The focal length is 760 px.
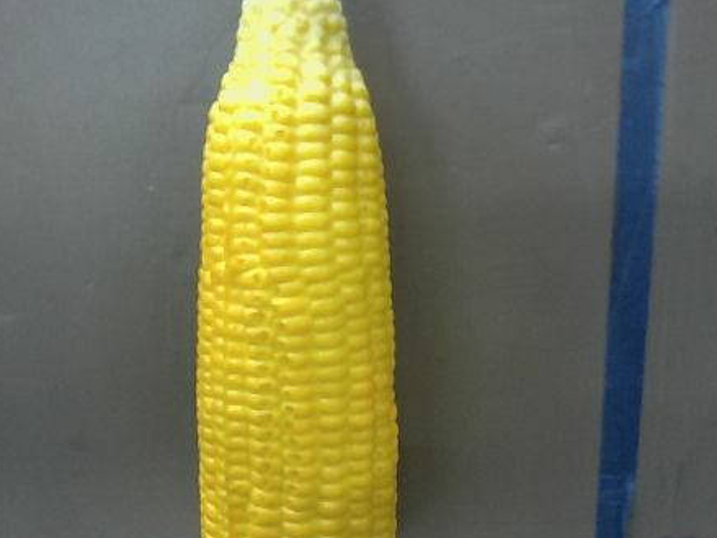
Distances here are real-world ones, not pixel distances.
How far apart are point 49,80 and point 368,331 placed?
0.12m

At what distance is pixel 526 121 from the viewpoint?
187 millimetres

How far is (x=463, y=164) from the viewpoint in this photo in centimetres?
19.3

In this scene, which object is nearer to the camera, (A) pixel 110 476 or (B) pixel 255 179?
(B) pixel 255 179

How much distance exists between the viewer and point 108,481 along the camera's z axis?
237mm

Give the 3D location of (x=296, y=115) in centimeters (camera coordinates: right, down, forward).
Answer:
(-1.3, -3.3, 16.3)

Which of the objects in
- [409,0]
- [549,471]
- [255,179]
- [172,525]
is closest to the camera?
[255,179]

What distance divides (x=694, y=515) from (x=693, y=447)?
0.02m

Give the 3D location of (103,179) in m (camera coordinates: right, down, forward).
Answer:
(-0.071, -0.025, 0.213)

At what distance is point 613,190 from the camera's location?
0.19 m

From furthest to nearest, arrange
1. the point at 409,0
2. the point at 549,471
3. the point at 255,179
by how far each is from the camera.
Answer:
the point at 549,471
the point at 409,0
the point at 255,179

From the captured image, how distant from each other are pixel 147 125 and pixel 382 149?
6.5cm

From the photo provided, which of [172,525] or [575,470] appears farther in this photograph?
[172,525]

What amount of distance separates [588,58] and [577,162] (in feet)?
0.08

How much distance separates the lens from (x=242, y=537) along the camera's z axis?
0.18 meters

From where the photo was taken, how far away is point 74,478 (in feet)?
0.78

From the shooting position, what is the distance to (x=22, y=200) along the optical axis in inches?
8.64

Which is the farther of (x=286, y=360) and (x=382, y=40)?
(x=382, y=40)

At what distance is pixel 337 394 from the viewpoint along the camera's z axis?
0.557ft

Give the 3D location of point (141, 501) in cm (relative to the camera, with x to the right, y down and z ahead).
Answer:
(-6.8, 7.3, 23.6)

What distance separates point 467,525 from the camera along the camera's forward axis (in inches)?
8.51

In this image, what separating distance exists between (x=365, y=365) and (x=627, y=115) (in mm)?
87
